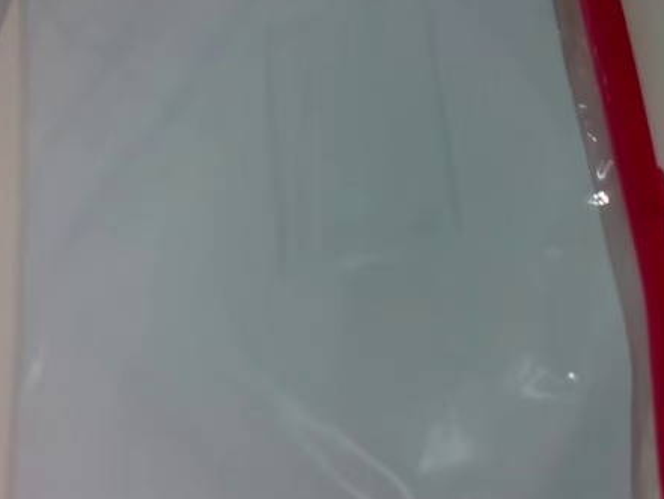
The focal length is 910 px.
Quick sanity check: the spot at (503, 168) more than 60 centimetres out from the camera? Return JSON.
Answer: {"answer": false}
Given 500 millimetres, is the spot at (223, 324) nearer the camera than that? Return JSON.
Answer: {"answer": true}
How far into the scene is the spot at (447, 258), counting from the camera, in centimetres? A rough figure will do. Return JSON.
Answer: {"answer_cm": 27}
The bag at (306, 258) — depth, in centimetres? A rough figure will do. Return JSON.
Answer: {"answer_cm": 29}
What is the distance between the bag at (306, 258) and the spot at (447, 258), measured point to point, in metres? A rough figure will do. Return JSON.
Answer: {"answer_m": 0.05}
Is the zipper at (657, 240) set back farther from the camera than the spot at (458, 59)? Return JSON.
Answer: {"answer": false}
